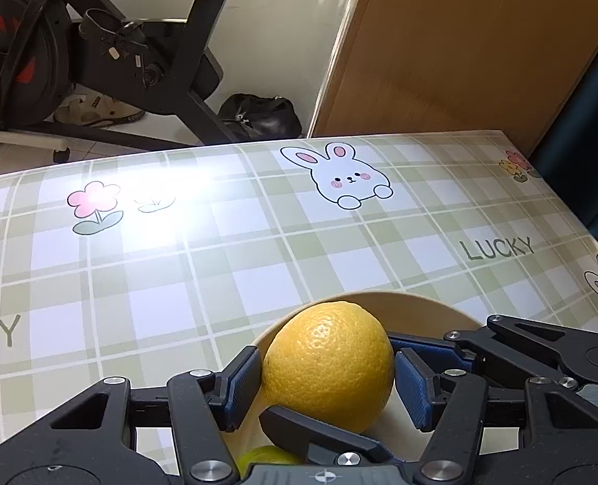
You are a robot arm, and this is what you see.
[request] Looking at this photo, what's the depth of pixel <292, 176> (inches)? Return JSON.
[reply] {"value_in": 12.2}
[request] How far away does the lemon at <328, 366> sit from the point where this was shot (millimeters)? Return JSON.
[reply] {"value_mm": 133}
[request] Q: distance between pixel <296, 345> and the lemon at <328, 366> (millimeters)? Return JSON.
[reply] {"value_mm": 15}
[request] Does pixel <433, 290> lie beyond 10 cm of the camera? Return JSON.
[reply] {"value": true}
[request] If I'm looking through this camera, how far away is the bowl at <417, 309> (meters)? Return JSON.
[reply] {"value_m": 0.217}
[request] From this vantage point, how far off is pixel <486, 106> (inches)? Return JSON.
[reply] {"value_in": 18.2}
